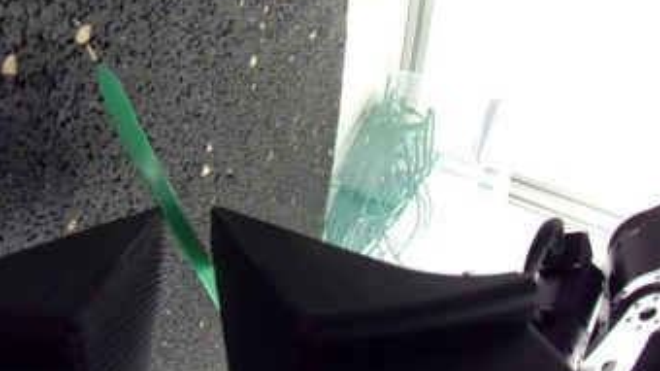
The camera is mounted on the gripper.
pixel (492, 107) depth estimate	0.511m
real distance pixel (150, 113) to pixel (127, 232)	0.064m
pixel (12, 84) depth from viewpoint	0.074m
